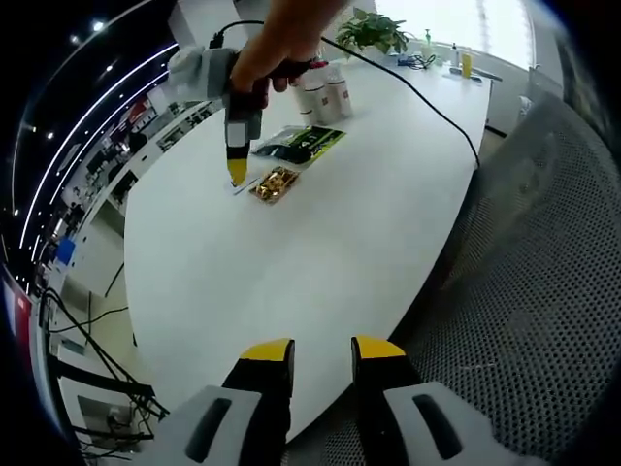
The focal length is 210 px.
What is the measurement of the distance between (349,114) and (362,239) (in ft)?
1.00

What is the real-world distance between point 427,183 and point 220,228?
10.91 inches

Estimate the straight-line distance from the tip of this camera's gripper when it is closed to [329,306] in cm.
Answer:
4.7

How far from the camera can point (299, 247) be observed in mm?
212

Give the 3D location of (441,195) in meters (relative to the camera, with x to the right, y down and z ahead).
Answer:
(0.140, -0.058, 0.204)

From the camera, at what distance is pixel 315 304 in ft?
0.57

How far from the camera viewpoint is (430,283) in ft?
0.52

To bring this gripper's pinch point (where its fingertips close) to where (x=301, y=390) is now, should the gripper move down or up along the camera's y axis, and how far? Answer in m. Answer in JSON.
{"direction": "down", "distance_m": 0.065}

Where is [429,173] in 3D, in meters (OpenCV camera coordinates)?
(0.141, -0.093, 0.227)

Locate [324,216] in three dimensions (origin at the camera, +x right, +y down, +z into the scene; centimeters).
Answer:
(0.5, -3.2, 22.6)

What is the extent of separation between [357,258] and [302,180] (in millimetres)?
144

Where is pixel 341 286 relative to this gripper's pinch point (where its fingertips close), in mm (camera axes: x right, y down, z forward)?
(21, -14, 53)

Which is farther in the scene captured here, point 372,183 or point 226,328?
point 372,183

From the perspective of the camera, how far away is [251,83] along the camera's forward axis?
0.16 metres

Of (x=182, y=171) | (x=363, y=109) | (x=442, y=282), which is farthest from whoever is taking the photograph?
(x=182, y=171)

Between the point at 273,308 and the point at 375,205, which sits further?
the point at 375,205

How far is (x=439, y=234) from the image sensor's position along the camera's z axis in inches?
7.08

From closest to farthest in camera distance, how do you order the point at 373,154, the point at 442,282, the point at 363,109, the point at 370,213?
the point at 442,282
the point at 370,213
the point at 373,154
the point at 363,109

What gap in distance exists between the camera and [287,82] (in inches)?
7.97

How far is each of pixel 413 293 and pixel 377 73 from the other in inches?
34.15

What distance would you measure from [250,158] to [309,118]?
0.14 metres

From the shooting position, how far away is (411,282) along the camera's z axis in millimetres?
163

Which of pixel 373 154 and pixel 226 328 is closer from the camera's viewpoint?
pixel 226 328

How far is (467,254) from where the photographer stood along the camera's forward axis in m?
0.16

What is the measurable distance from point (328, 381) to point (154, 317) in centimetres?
25.0

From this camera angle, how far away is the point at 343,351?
146 mm

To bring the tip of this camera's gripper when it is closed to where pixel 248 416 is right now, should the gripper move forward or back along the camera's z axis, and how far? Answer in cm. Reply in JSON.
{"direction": "back", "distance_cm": 7.9}
